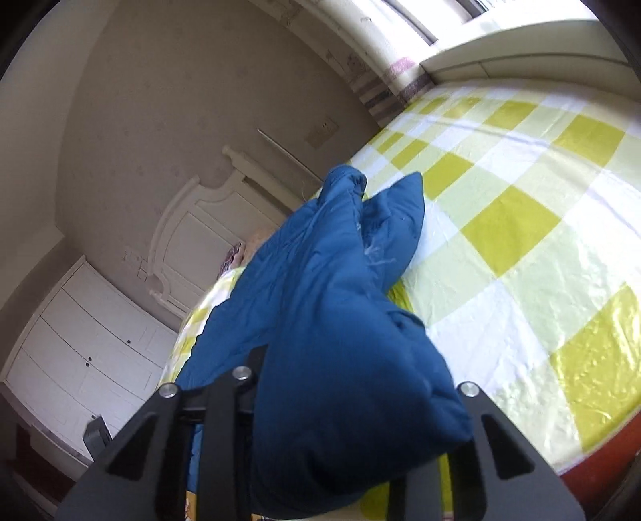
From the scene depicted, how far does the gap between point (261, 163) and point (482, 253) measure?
1340mm

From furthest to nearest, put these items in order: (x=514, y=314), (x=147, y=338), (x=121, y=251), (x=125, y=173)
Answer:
1. (x=147, y=338)
2. (x=121, y=251)
3. (x=125, y=173)
4. (x=514, y=314)

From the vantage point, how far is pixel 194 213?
1.425 meters

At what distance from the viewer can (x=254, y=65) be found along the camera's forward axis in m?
0.945

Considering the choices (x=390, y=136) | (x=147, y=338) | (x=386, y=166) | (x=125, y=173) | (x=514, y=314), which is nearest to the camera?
(x=514, y=314)

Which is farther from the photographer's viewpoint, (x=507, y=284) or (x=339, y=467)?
(x=507, y=284)

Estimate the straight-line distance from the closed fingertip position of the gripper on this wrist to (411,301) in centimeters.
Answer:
7.3

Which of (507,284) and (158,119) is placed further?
(158,119)

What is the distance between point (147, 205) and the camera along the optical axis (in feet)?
4.751

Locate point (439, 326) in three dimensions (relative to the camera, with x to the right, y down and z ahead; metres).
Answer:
(0.071, 0.034, 0.133)

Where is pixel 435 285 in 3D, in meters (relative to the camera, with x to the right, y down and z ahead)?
(0.078, 0.012, 0.155)

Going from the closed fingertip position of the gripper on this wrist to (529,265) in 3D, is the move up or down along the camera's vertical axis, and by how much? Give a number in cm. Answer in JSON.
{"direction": "up", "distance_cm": 3.8}

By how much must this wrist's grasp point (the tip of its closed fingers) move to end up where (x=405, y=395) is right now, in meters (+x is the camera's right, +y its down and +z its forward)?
(0.020, -0.006, -0.077)

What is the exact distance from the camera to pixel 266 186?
1.311m

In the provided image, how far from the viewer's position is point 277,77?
99.2 cm

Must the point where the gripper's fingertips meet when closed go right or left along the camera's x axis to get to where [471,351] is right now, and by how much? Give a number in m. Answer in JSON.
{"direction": "right", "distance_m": 0.077}

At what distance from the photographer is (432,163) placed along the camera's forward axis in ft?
0.827

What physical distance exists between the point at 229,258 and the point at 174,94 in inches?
42.96

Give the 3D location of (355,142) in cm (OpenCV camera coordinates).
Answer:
(19.0, -66.5, 118.7)

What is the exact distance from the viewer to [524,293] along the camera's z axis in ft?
0.322

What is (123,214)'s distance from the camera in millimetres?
1494

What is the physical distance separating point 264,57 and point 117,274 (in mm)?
2274

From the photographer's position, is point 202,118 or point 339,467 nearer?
point 339,467

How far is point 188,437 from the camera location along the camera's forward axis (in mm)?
61

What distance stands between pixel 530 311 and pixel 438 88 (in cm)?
55.5

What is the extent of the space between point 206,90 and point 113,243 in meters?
1.591

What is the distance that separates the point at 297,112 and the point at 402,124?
90.1 centimetres
